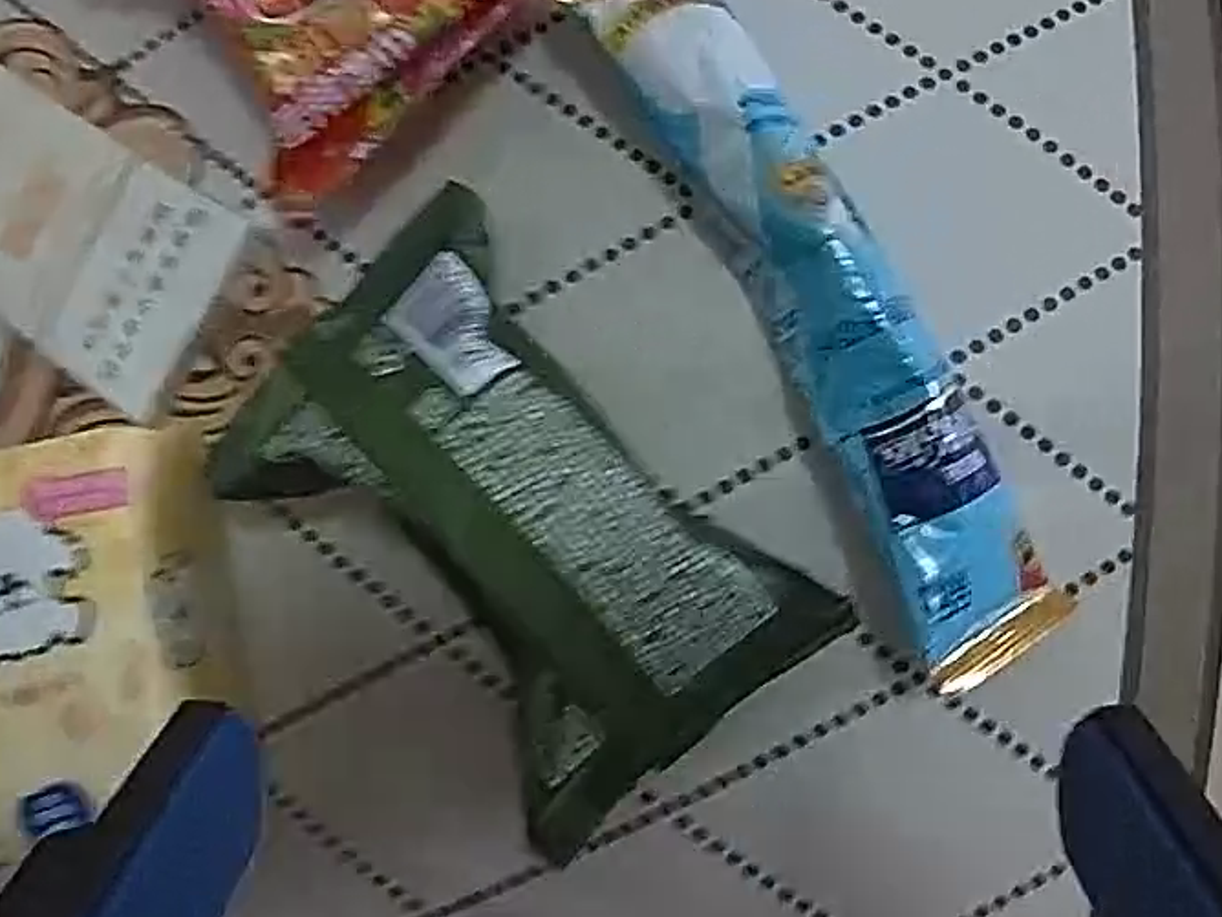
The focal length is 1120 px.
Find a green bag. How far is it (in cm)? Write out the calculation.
Pixel: (536, 496)
Endpoints: (324, 319), (703, 739)
Span in pixels = √((703 - 324)² + (739 - 319)²) = 566 px
Real span ≈ 11.8 cm
Distance = focal length · real span / span in pixels = 1120 · 11.8 / 566 = 23.3 cm
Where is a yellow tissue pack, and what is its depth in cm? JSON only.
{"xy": [61, 615], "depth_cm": 20.7}
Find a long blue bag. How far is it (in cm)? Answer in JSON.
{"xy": [829, 304], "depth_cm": 22.3}
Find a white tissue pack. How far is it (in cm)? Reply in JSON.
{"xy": [79, 249], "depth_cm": 24.7}
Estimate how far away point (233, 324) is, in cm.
24.3
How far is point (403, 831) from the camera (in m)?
0.23
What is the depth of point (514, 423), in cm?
22.9
